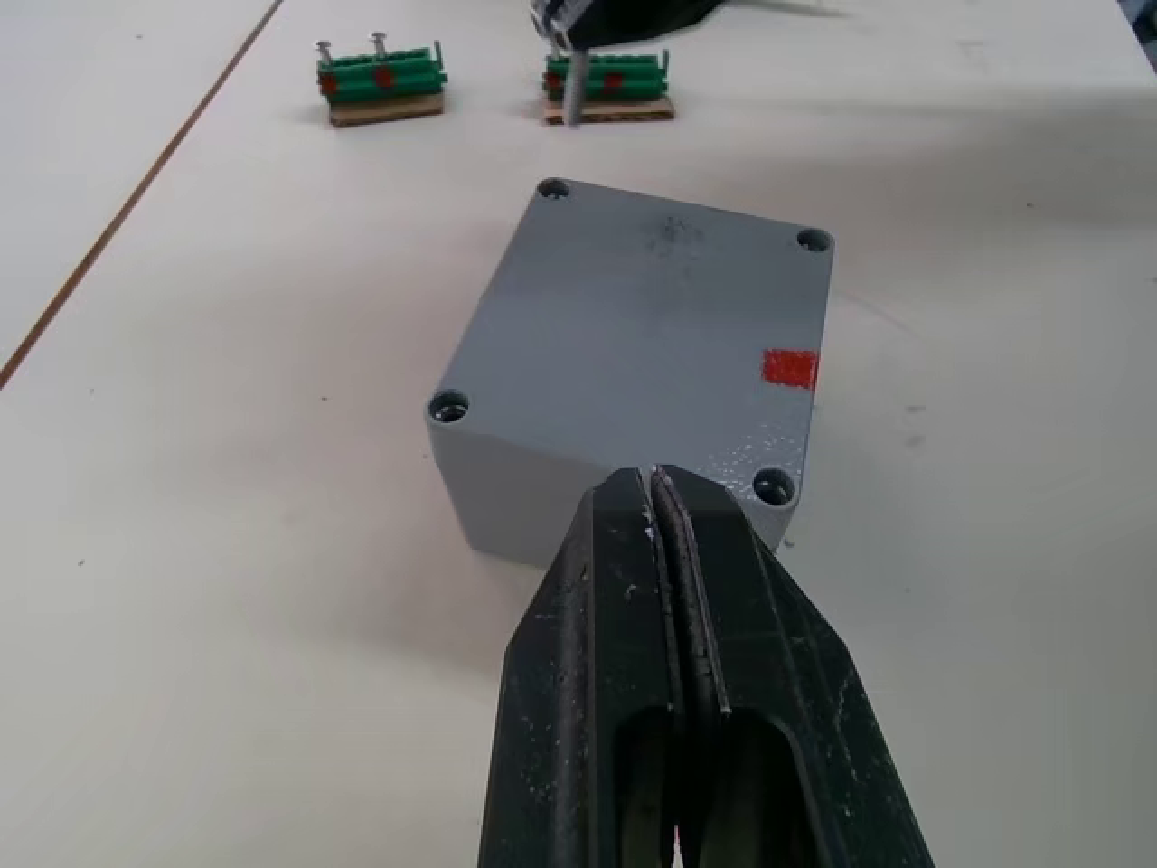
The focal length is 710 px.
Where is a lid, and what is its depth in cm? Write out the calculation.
Position in the image: (651, 326)
Edge pixels: (481, 301), (813, 371)
Span in the image = √((813 - 481)² + (371 - 301)²) = 339 px
Real span ≈ 6.9 cm
Distance from the camera = focal length × real span / span in the image = 710 × 6.9 / 339 = 14.5 cm
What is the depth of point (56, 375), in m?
0.209
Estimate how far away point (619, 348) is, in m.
0.141
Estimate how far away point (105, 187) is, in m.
0.258
